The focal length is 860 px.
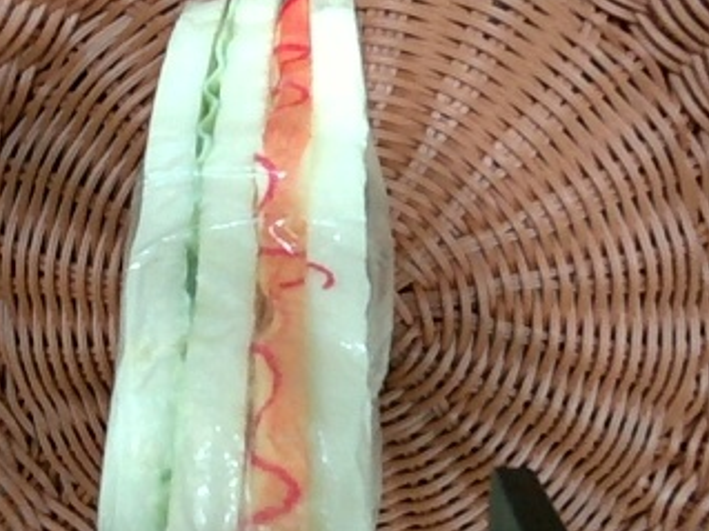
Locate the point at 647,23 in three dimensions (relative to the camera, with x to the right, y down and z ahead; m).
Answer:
(0.078, -0.065, 0.231)

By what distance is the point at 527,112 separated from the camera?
239mm

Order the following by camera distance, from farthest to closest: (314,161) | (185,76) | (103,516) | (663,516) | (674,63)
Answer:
(663,516)
(674,63)
(185,76)
(314,161)
(103,516)

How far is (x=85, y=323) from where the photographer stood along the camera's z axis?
0.258m

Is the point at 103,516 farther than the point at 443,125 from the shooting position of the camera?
No

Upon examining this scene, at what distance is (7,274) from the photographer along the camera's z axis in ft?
0.832

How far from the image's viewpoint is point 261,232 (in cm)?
17.6

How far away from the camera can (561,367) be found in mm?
257

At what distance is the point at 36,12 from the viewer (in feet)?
0.737

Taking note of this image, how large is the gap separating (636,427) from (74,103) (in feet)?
0.623

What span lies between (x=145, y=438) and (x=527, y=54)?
0.148 meters

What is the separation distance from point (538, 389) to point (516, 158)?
69 mm

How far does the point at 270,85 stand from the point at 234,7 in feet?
0.108

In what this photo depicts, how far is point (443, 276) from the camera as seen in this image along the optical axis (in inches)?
9.90

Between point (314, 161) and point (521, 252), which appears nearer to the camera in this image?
point (314, 161)

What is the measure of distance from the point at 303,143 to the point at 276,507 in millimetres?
76

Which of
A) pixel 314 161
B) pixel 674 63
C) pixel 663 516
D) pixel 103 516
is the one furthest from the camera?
pixel 663 516

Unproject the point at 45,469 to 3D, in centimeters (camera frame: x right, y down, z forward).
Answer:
(-9.7, 6.4, 27.0)

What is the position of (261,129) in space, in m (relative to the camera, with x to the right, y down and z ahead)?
(-0.021, -0.030, 0.188)

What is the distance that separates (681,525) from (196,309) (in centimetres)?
16.7

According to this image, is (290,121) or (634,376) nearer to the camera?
(290,121)

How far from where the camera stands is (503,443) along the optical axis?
26.6 centimetres

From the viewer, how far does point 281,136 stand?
186 millimetres
